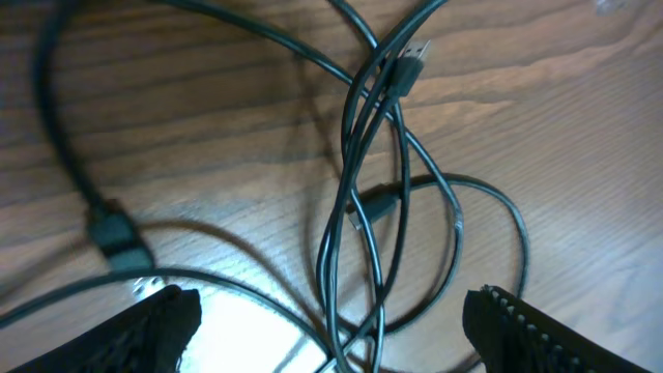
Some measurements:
Is it the spot at <115, 262> or the spot at <633, 205> that's farther from the camera?
I'd go with the spot at <633, 205>.

Give me the range from the camera to the spot at <301, 239>.
That's 17 centimeters.

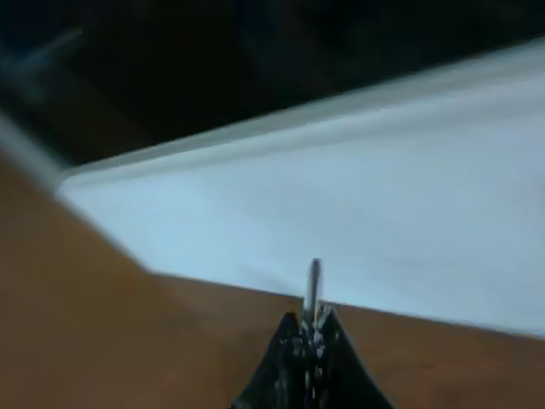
Is it the spot at <222, 202> or the spot at <397, 272> that's farther from the camera?
I'd go with the spot at <222, 202>.

Give me the range from the camera to the spot at <106, 281>.
That's 110 centimeters.

